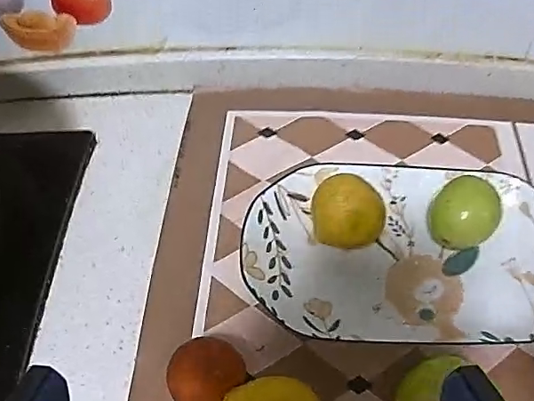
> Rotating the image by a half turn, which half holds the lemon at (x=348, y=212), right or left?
left
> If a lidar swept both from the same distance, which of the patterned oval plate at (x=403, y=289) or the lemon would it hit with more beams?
the patterned oval plate
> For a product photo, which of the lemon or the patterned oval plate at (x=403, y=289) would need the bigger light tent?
the patterned oval plate
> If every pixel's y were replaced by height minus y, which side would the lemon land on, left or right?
right
